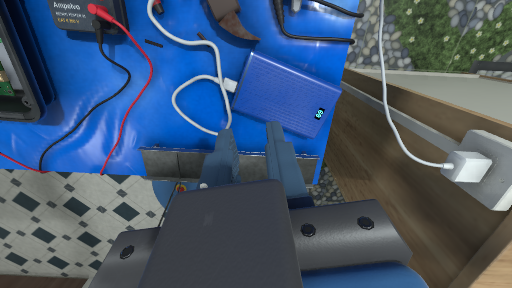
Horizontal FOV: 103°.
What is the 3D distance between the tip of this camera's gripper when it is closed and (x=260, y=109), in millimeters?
120

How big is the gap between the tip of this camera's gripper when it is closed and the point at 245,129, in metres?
0.150

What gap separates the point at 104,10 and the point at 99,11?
11 millimetres

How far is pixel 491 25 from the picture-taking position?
835mm

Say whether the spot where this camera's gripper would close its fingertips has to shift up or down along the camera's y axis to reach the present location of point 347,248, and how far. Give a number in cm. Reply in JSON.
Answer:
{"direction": "down", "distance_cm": 3.2}

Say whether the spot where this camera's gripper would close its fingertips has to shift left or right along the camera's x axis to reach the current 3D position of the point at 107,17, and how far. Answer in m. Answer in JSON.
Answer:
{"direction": "left", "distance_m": 0.147}

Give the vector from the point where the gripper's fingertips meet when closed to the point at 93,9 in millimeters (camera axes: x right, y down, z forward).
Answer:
(-158, -131, 46)

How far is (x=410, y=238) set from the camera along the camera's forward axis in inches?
17.61

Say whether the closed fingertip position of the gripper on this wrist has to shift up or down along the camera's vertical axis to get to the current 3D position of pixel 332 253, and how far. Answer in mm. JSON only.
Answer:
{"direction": "down", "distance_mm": 34}

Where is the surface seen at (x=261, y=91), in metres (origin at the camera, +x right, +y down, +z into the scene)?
(0.007, -0.066, 0.259)

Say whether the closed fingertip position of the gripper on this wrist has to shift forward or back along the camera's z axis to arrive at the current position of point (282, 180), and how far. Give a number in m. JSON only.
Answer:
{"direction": "back", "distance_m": 0.061}

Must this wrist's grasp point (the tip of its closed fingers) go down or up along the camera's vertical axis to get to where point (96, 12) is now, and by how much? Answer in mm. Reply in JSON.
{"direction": "up", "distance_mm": 129}

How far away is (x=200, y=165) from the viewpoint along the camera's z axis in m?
0.322

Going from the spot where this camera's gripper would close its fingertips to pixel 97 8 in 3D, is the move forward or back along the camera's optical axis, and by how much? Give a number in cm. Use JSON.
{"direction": "forward", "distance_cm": 4.7}

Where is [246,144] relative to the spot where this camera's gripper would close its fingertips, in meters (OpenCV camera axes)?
(-0.012, 0.003, 0.160)

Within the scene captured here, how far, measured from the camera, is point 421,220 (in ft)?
1.380

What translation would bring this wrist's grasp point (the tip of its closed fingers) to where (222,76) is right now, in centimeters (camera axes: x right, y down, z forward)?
(-4.1, -8.7, 11.4)

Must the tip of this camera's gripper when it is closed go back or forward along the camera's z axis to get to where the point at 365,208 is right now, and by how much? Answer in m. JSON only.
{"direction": "back", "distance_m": 0.090}

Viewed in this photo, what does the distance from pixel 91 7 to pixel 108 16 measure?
1.5 cm
